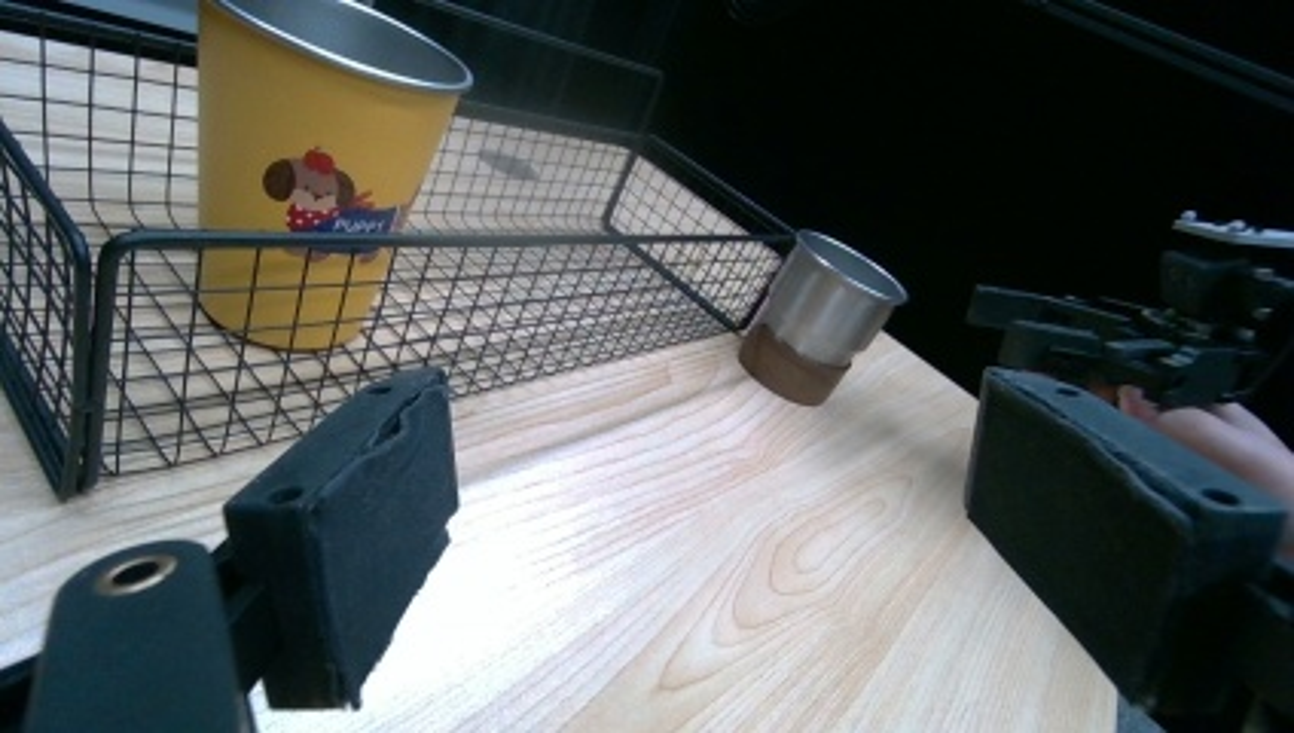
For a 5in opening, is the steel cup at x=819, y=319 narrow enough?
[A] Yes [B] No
[A]
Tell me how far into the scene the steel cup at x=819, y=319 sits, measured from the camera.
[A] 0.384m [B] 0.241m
[A]
